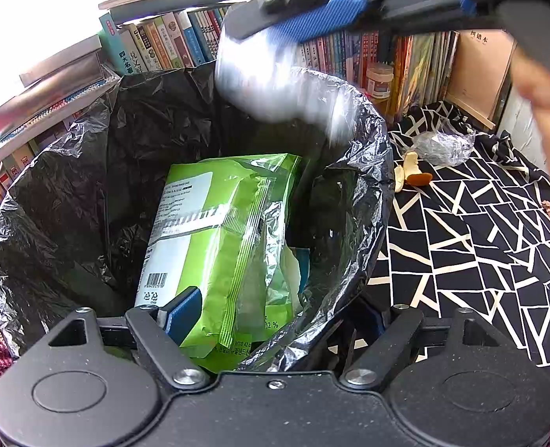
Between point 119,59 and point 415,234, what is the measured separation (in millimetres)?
392

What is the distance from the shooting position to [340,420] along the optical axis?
5.4 cm

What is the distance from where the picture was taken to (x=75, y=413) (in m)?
0.049

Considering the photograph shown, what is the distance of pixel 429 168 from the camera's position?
1.625 feet

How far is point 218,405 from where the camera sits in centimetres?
5.9

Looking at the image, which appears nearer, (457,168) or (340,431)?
(340,431)

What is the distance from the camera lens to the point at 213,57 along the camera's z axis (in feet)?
1.055

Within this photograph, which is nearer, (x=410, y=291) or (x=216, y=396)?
(x=216, y=396)

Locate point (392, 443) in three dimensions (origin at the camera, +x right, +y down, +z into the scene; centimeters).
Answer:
(2.2, 4.0, 4.6)

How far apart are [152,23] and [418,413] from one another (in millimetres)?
322

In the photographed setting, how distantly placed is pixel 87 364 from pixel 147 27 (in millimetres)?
281

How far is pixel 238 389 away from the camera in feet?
0.213

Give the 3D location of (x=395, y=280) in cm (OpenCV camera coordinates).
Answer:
(13.9, 6.3, 34.5)

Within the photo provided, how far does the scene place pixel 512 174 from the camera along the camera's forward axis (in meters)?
0.511

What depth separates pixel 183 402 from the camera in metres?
0.060

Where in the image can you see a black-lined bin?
[356, 193]

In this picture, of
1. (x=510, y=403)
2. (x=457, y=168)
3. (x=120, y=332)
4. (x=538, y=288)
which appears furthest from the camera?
(x=457, y=168)

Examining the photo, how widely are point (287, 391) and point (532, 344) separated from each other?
0.388 metres
